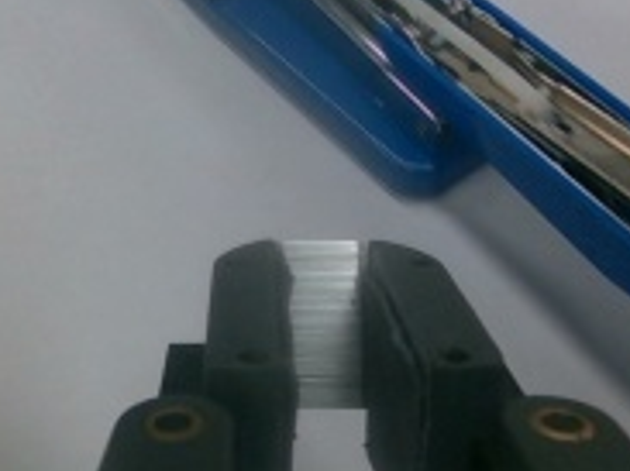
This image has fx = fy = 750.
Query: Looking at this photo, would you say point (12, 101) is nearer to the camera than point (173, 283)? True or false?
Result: false
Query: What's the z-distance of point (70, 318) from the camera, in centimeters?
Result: 18.0
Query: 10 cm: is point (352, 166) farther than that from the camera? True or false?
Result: true
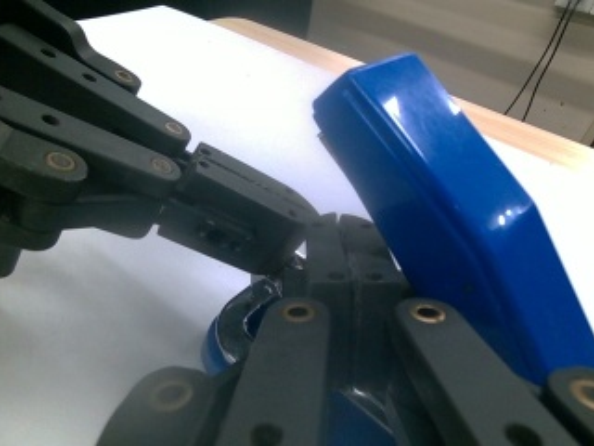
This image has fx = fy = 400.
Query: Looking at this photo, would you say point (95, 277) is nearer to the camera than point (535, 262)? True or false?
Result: false
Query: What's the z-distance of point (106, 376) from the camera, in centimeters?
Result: 12.7
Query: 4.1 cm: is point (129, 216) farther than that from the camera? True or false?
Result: true
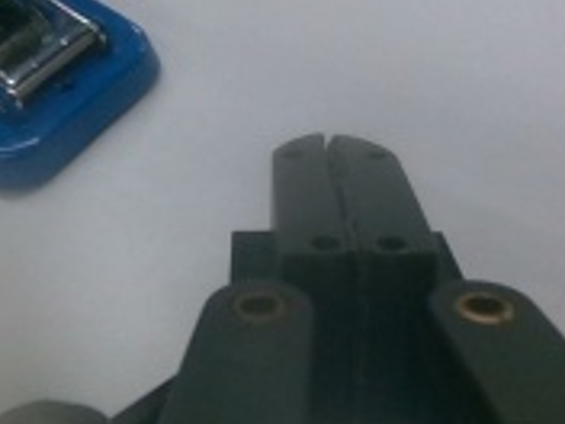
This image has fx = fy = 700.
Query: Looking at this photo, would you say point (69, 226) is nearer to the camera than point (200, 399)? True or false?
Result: false
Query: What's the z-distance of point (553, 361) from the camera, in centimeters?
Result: 6.3
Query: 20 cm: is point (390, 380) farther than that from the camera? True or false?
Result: false
